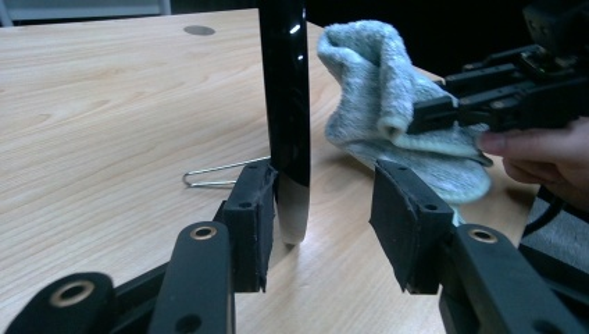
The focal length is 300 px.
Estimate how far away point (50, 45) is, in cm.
37.1
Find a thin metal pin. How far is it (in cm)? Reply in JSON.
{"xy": [207, 184], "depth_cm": 23.6}
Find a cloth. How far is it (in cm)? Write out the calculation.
Position in the image: (363, 54)
Edges: (319, 39), (470, 201)
Size in pixels = √((470 − 319)² + (201 − 39)²) = 221 px
True size ≈ 17.7 cm
Depth = focal length × true size ÷ size in pixels = 300 × 17.7 ÷ 221 = 24.0 cm
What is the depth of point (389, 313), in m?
0.179
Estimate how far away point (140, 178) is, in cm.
22.9
